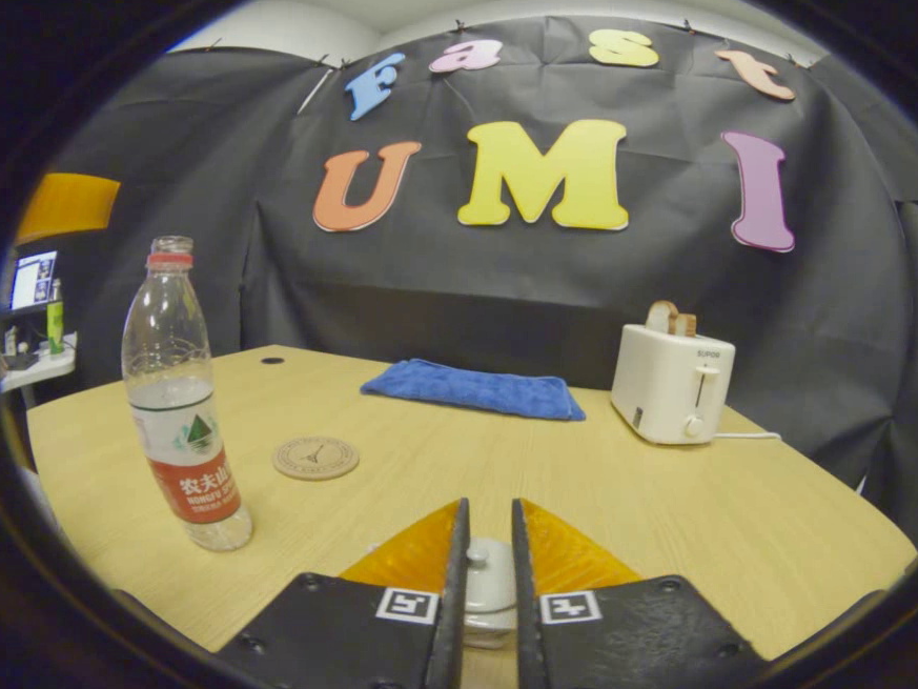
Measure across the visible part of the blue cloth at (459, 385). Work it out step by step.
Actual span ≈ 34.7 cm
Edges: (378, 375), (574, 401)
Span in pixels = √((574 − 378)² + (401 − 375)²) = 198 px
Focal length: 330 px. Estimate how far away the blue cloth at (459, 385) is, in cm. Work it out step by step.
Distance from the camera = focal length × actual span / span in pixels = 330 × 34.7 / 198 = 57.8 cm
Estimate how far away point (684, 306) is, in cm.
56.4
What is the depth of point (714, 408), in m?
0.38
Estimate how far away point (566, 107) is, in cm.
55.7
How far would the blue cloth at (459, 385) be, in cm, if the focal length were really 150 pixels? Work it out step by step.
Distance from the camera = focal length × actual span / span in pixels = 150 × 34.7 / 198 = 26.3 cm
